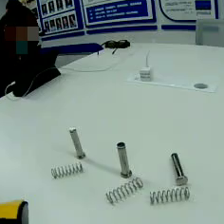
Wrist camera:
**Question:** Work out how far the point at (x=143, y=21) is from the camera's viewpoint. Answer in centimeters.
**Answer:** 232.4 cm

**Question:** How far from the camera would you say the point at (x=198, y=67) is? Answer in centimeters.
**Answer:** 66.0 cm

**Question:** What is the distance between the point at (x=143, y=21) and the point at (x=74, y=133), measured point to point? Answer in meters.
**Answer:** 2.371 m

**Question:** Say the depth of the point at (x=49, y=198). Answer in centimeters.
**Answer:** 26.9 cm

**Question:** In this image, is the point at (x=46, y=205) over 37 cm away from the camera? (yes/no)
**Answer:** No

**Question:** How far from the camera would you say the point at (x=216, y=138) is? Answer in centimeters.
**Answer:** 32.0 cm

